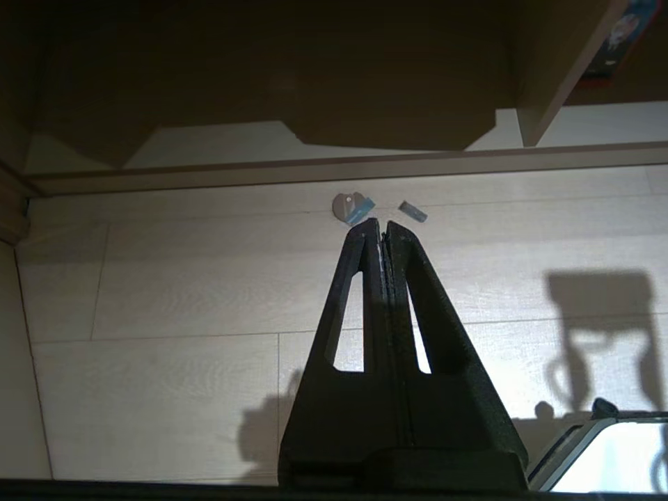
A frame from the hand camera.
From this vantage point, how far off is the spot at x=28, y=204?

78.5 centimeters

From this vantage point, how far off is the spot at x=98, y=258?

74.7 centimeters

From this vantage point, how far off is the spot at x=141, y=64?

77.5 centimeters

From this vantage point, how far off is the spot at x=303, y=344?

69.0 centimeters

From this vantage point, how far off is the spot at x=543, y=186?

75.4 centimeters

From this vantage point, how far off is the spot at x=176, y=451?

64.5 centimeters

